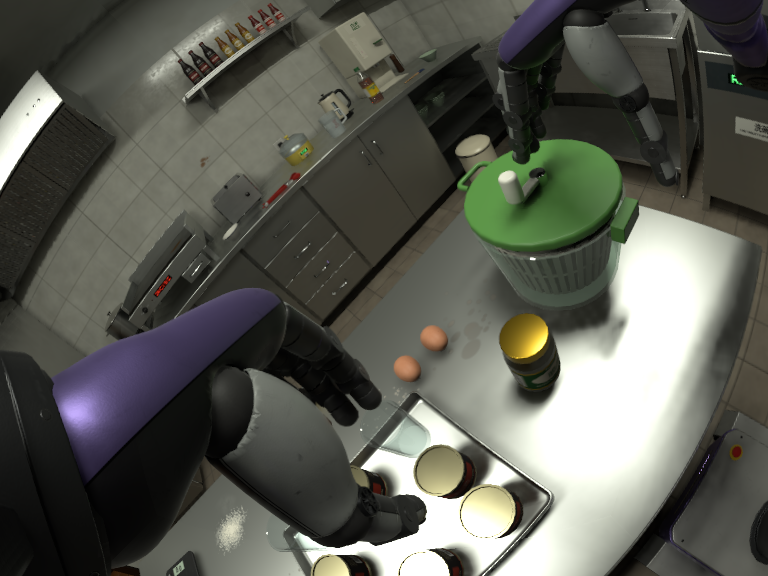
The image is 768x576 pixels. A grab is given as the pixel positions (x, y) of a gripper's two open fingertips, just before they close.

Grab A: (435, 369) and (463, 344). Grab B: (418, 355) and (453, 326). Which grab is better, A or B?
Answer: B

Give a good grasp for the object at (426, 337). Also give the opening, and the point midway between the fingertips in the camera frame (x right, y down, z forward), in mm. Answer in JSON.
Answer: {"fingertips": [[424, 355], [451, 331]], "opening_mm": 63, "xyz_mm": [94, 97, 576]}

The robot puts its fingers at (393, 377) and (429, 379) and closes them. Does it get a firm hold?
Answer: Yes

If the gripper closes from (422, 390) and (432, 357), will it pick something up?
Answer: No

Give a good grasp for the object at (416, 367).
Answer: [[400, 386], [424, 359]]

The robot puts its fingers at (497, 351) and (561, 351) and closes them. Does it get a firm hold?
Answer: Yes

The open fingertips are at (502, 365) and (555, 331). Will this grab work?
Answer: Yes

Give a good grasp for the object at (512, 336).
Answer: [[498, 362], [560, 333]]

